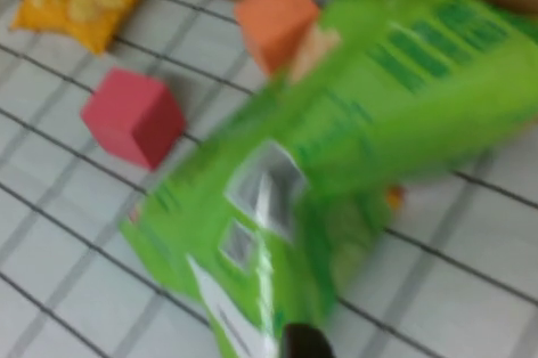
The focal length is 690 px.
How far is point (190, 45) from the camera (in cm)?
41.0
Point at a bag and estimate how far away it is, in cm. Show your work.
Location: (352, 116)
Opposite edges: (205, 308), (481, 0)
Apparent size = sqrt((481 - 205)**2 + (308 - 0)**2) = 414 px
Actual size ~ 16.1 cm
Depth = focal length * actual size / apparent size = 690 * 16.1 / 414 = 26.8 cm
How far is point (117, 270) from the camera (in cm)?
34.6
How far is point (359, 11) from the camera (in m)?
0.287
